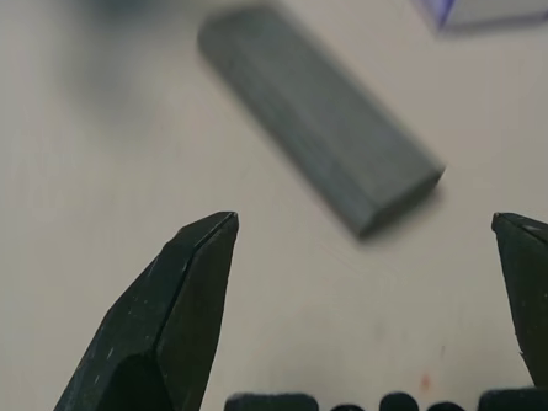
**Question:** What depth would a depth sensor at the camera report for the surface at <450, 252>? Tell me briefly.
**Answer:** Close to 23.7 centimeters.

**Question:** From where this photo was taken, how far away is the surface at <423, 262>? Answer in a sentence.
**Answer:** The camera is 23.3 centimeters from the surface at <423, 262>.

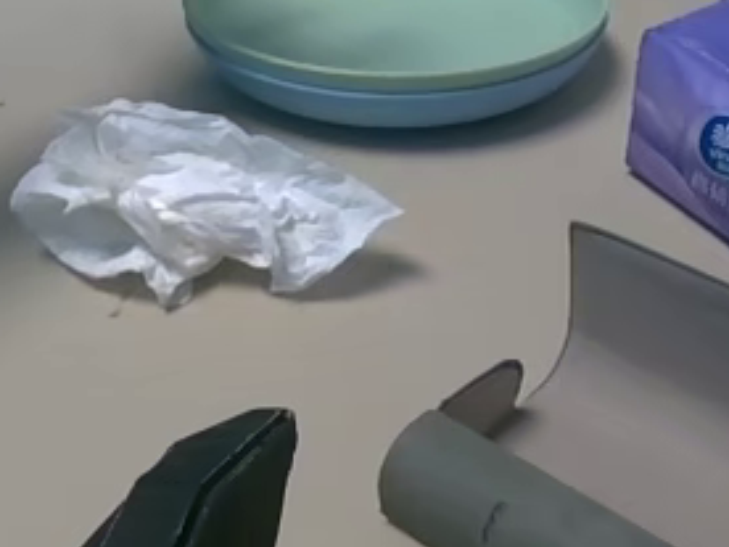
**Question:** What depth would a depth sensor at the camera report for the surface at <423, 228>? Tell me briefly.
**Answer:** Close to 37.5 centimeters.

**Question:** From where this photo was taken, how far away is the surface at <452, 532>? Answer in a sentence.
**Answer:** The camera is 24.5 centimeters from the surface at <452, 532>.

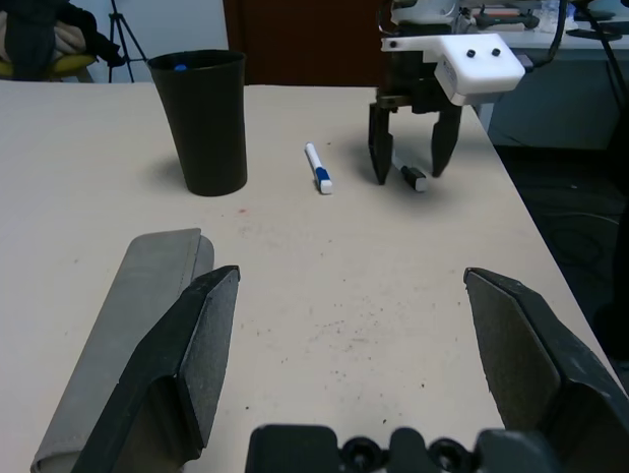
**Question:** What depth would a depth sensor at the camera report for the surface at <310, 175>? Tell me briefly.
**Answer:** Close to 40.6 centimeters.

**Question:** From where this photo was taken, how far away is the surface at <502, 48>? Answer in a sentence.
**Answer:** The camera is 27.2 centimeters from the surface at <502, 48>.

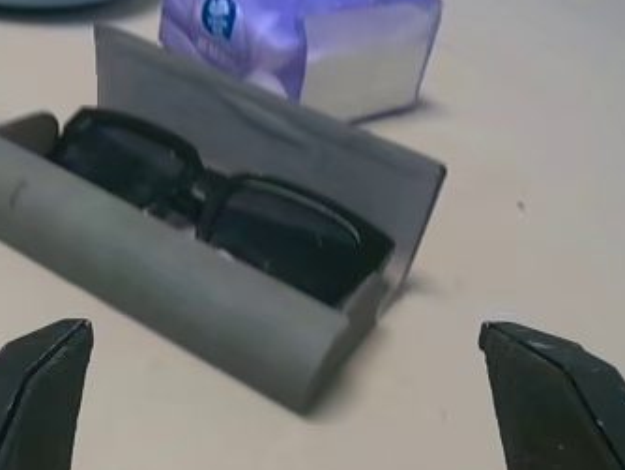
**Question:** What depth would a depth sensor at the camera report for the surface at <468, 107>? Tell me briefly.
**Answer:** Close to 45.6 centimeters.

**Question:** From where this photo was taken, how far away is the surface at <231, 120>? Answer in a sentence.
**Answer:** The camera is 27.8 centimeters from the surface at <231, 120>.

